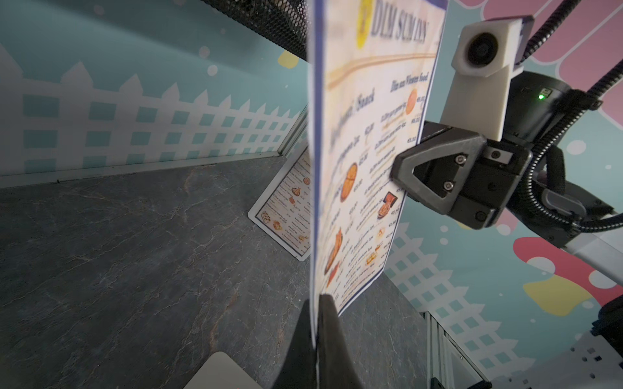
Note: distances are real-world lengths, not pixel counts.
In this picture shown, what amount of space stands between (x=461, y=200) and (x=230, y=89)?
0.477 m

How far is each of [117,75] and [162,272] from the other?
0.901ft

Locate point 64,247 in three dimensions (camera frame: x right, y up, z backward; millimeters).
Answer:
(-312, -69, -271)

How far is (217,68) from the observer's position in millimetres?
422

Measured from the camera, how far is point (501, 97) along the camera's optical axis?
6.70 inches

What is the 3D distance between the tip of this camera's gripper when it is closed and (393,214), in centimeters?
11.2

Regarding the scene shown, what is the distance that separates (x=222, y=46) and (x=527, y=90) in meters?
0.445

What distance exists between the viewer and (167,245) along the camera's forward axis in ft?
1.146

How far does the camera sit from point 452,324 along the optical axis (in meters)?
0.692

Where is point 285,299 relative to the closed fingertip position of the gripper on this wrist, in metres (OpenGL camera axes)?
(-0.057, -0.149, -0.324)

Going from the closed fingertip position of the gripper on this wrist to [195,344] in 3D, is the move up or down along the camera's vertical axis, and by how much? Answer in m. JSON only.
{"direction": "down", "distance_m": 0.144}

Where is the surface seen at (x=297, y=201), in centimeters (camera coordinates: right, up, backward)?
(-3.8, -2.6, -47.9)

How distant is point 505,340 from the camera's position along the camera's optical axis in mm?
633

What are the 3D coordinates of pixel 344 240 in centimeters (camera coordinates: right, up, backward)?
(1.6, -2.5, -11.4)

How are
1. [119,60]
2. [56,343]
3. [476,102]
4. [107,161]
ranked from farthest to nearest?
[107,161]
[119,60]
[56,343]
[476,102]

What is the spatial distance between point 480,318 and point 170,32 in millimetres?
977

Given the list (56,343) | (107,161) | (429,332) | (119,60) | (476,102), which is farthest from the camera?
(429,332)

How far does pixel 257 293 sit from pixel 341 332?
14.26 inches

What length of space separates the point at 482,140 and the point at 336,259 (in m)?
0.154

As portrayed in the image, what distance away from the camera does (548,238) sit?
0.227m

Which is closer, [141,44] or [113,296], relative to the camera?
[113,296]

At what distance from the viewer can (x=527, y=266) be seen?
57.9 centimetres

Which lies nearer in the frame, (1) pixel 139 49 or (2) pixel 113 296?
(2) pixel 113 296

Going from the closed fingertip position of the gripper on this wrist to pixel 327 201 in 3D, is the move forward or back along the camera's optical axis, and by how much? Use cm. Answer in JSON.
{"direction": "back", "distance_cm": 1.8}

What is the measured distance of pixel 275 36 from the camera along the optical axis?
244 mm

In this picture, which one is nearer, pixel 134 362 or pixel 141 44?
pixel 134 362

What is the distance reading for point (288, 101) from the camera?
0.666m
